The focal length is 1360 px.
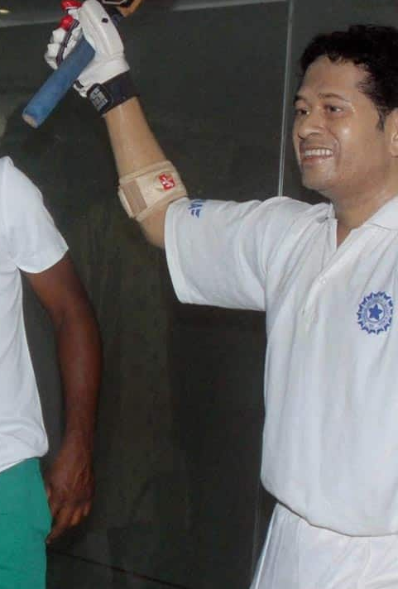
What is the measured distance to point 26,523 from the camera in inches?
88.1

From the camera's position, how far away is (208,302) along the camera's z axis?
7.14 ft

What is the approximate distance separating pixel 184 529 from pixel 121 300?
0.52 metres

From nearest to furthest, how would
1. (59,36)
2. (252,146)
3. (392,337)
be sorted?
(392,337)
(59,36)
(252,146)

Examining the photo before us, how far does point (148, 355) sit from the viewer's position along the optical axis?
287 centimetres

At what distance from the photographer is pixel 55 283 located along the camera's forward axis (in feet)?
7.73

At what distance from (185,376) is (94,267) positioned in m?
0.39

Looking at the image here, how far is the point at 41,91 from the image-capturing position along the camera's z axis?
213 cm

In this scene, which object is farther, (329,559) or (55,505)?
(55,505)

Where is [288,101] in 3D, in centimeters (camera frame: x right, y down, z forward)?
(17, -36, 258)

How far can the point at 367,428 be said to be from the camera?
180 centimetres

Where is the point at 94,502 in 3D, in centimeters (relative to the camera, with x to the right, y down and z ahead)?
(-23, 46, 300)

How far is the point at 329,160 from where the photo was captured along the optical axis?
1.87 meters

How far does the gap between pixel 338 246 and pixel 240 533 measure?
92 centimetres

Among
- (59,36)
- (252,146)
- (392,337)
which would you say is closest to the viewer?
(392,337)

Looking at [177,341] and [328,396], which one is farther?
[177,341]

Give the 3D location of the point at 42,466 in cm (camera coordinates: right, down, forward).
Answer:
(-37, 40, 318)

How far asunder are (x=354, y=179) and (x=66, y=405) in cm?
75

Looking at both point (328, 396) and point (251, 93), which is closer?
point (328, 396)

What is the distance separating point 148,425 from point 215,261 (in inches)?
32.8

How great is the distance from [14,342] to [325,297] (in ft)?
2.20

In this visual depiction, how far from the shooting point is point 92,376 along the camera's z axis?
2356mm

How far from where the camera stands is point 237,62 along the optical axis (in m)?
2.68
